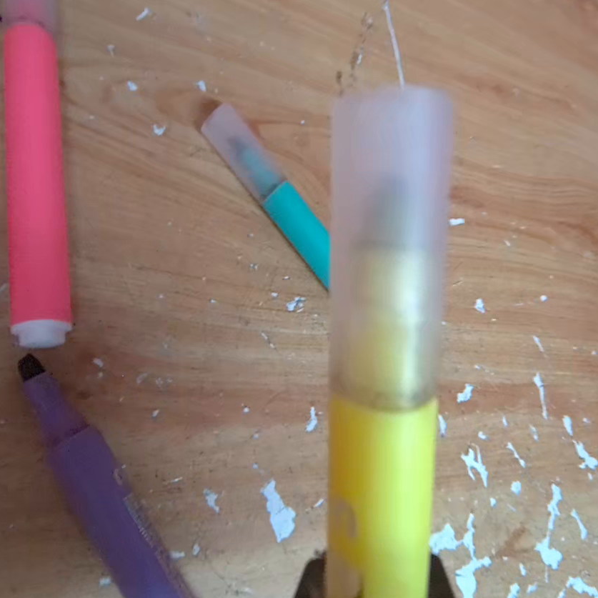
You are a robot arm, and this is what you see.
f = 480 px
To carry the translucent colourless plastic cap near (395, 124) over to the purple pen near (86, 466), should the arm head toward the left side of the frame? Yes
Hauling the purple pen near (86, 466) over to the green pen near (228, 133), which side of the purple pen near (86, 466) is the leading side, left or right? Right
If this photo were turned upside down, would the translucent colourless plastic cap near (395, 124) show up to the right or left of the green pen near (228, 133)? Left
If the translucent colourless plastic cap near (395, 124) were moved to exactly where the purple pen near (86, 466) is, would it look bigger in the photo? No
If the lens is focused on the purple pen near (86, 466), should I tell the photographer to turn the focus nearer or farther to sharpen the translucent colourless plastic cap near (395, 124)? Nearer
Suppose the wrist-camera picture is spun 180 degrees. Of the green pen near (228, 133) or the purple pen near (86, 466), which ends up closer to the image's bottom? The green pen
